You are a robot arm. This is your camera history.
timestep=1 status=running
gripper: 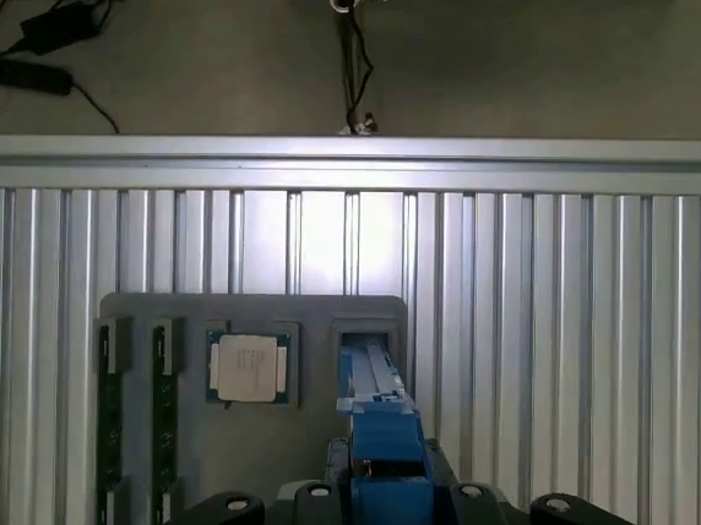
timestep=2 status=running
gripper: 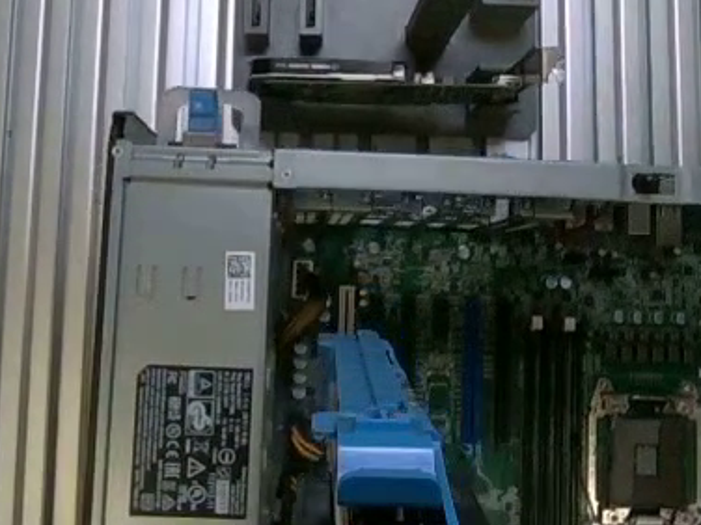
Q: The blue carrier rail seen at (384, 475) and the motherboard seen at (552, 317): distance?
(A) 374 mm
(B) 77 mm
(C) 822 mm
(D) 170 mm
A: (A)
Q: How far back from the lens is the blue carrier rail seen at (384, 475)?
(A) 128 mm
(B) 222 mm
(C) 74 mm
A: (A)
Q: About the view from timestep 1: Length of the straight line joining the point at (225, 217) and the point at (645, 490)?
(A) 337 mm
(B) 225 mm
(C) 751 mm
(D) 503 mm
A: (A)
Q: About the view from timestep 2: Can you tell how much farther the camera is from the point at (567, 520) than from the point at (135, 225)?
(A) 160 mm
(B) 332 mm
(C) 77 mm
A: (A)
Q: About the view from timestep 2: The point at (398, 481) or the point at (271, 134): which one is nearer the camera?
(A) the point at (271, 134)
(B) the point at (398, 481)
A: (B)
